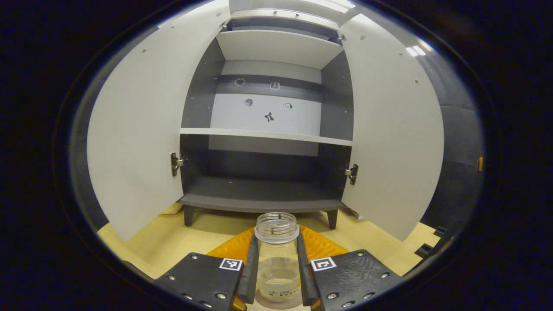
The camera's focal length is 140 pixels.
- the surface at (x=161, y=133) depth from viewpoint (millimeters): 215
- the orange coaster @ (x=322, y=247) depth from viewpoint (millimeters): 85
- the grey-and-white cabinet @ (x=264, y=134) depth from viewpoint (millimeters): 307
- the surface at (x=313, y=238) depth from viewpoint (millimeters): 101
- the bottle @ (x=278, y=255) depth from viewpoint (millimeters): 82
